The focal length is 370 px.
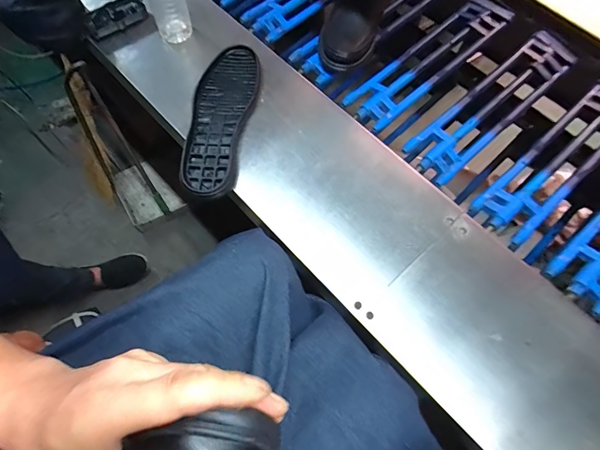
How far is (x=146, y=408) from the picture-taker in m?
0.169

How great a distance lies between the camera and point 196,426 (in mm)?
180

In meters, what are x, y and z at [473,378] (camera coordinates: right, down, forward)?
(0.216, 0.194, 0.482)

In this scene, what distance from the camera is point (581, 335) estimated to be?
510mm

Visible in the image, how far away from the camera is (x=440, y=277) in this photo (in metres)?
0.528

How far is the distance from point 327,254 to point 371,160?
0.177 m

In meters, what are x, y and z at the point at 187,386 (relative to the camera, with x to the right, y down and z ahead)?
(-0.056, 0.079, 0.174)

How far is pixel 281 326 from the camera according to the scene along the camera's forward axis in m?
0.450

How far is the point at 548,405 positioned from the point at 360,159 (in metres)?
0.407

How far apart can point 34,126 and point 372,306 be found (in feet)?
5.039

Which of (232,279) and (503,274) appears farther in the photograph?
(503,274)

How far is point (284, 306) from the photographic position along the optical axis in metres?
0.459

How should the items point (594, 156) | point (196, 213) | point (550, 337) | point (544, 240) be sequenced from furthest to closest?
point (196, 213)
point (544, 240)
point (594, 156)
point (550, 337)

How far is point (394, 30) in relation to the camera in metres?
0.756

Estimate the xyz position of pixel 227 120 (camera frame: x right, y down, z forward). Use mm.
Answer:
(-122, -171, 597)

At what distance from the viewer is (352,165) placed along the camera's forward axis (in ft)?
1.939

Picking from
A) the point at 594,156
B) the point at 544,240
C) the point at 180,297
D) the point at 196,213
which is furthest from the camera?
the point at 196,213

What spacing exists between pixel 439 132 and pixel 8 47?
163.1 centimetres

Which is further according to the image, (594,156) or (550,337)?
(594,156)

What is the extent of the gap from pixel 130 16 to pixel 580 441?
925 mm

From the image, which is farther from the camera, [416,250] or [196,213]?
[196,213]

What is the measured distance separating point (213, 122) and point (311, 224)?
9.24 inches

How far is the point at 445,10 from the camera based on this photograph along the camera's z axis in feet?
2.699
